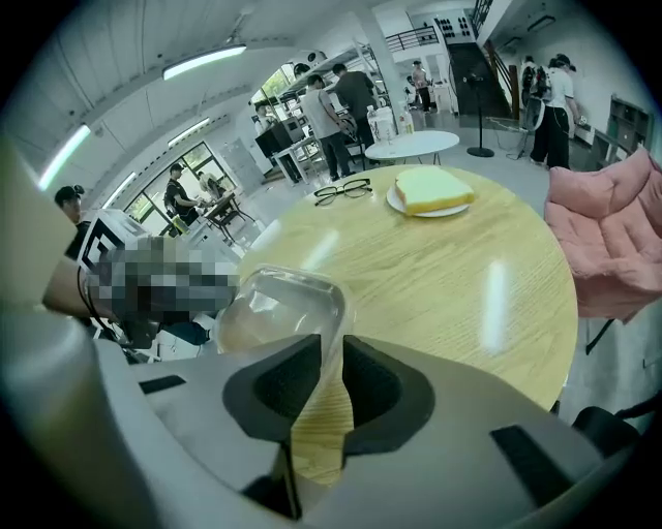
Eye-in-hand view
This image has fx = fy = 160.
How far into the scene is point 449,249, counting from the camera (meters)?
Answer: I'd estimate 0.176 m.
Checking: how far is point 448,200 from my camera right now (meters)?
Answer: That's 0.190 m.
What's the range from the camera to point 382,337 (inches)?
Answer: Estimated at 5.8 in.
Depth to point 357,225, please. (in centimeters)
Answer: Close to 27.5 cm.
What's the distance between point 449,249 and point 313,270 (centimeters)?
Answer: That's roughly 19.8 cm.
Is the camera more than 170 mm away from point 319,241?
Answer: Yes
